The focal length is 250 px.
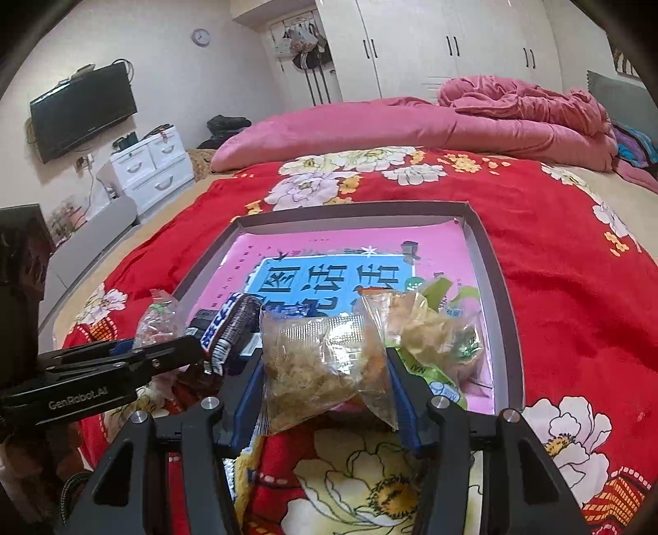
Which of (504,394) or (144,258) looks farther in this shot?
(144,258)

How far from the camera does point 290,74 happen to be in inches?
93.63

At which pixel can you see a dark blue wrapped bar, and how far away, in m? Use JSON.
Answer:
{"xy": [230, 324], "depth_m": 0.165}

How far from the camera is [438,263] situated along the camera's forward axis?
8.71 inches

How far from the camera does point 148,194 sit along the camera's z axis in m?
1.161

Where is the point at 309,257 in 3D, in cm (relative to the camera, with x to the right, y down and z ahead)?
(-1.9, -3.4, 27.4)

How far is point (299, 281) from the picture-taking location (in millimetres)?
249

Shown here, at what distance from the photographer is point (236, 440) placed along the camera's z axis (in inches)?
2.50

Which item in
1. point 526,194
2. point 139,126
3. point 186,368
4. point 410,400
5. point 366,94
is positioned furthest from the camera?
point 366,94

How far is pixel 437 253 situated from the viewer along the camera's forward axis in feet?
0.757

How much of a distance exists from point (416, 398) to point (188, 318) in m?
0.248

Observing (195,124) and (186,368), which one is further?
(195,124)

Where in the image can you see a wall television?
(82, 110)

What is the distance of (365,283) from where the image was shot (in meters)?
0.226

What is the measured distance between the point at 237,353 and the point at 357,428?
94mm

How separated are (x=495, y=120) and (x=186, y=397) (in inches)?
31.17

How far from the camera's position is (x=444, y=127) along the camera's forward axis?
1.542ft

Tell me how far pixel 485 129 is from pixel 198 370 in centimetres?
70.6

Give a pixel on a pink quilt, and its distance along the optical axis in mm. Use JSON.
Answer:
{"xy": [493, 115], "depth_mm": 423}

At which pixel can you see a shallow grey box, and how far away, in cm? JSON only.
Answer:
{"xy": [499, 288], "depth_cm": 16.0}

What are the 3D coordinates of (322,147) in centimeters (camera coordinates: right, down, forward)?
(-0.9, -35.1, 56.0)
